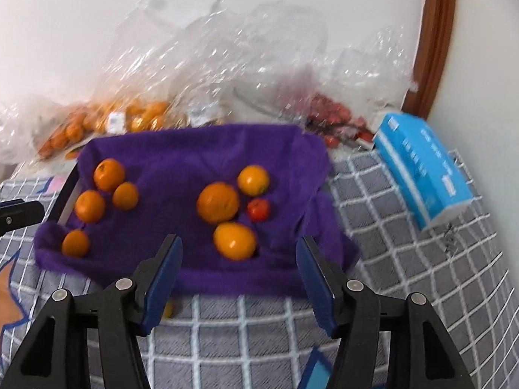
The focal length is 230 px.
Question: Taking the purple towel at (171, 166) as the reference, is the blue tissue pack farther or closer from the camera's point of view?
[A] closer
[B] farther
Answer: A

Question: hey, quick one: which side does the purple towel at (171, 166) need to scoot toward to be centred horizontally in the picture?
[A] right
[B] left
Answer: A

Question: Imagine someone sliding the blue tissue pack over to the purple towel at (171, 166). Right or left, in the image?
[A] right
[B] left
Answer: B

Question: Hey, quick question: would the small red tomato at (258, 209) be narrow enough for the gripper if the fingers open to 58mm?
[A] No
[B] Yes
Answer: B

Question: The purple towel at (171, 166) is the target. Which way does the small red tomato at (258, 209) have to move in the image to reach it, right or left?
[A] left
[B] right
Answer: A

